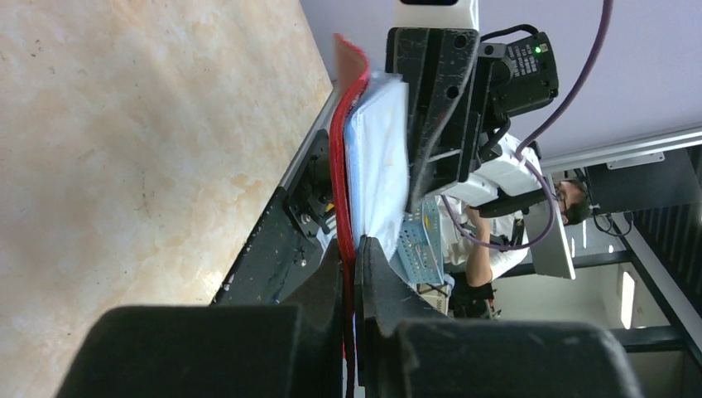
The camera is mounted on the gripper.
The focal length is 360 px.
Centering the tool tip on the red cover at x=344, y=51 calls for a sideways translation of 0.6 centimetres to the left.
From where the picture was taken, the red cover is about 16.0 centimetres away.
